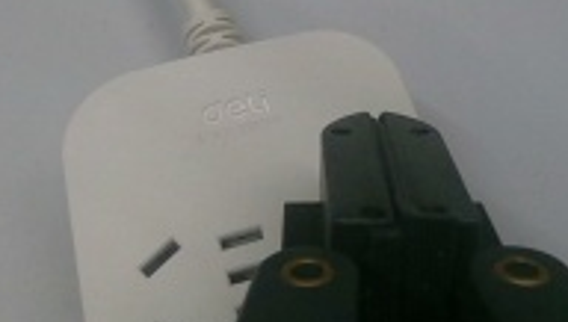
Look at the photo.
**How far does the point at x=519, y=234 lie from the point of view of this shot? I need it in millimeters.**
144 mm.

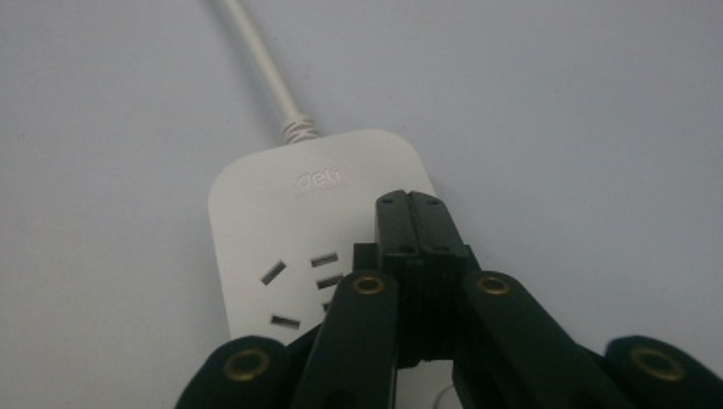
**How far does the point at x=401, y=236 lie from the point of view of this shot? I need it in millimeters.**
79 mm.

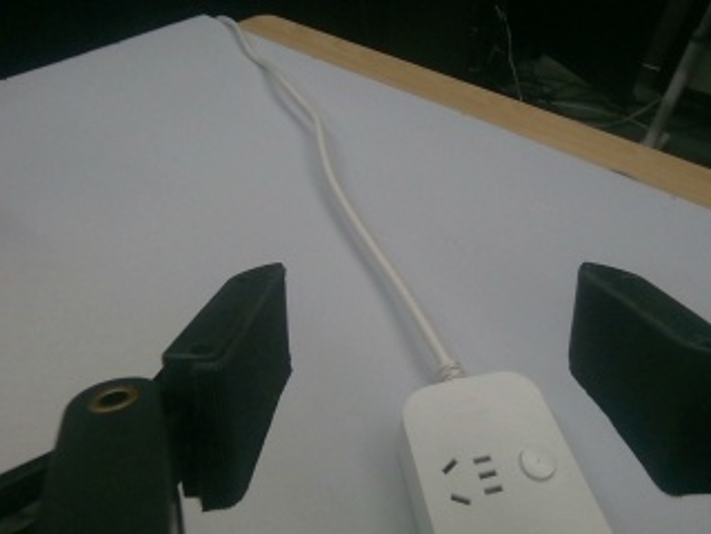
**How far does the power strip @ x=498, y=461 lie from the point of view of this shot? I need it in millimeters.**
196 mm.

